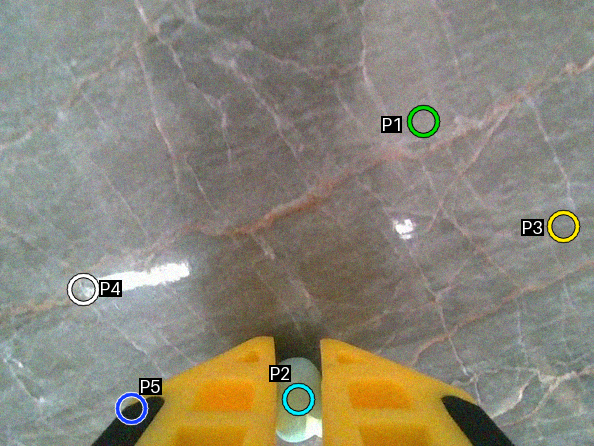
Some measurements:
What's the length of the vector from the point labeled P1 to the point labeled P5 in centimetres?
Roughly 7.5 cm

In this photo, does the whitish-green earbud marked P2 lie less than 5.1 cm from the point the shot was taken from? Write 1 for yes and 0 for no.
0

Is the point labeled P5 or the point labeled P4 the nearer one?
The point labeled P5

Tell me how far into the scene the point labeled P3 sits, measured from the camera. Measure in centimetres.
Roughly 8.4 cm

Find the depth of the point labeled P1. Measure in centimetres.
Roughly 7.2 cm

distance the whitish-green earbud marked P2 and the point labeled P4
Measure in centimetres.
Roughly 5.7 cm

